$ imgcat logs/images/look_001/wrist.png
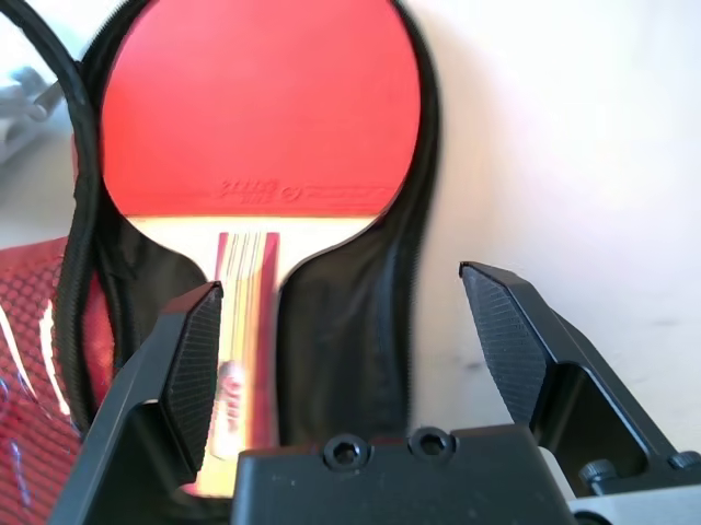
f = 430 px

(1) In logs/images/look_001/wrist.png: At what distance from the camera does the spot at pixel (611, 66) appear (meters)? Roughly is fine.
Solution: 0.20
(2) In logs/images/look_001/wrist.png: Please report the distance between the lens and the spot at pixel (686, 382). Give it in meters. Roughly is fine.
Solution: 0.18
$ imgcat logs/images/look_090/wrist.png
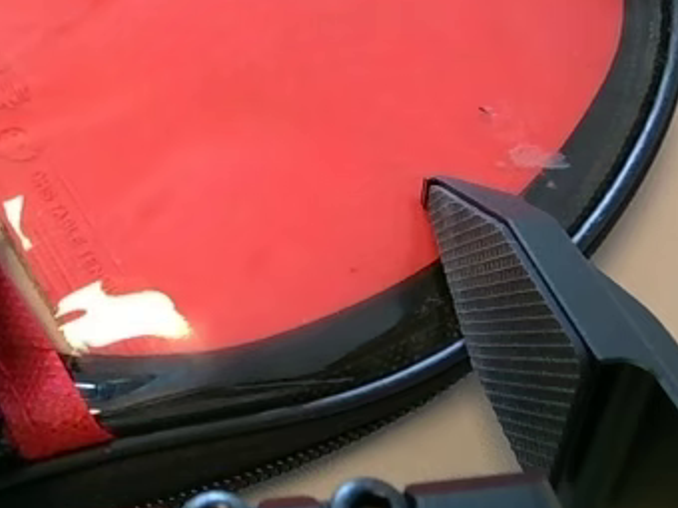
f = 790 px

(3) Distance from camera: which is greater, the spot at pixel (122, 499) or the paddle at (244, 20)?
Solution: paddle at (244, 20)
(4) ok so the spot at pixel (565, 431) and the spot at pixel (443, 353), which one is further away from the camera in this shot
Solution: spot at pixel (443, 353)
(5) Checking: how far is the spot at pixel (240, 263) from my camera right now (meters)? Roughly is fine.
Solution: 0.13
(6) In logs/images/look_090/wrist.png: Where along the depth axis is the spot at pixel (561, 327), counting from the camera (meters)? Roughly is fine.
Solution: 0.09
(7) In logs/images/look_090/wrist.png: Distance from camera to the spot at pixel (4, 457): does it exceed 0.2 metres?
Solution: No.
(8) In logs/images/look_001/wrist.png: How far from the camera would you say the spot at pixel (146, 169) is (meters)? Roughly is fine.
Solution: 0.19
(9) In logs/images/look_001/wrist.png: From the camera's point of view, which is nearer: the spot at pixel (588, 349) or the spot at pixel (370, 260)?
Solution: spot at pixel (588, 349)
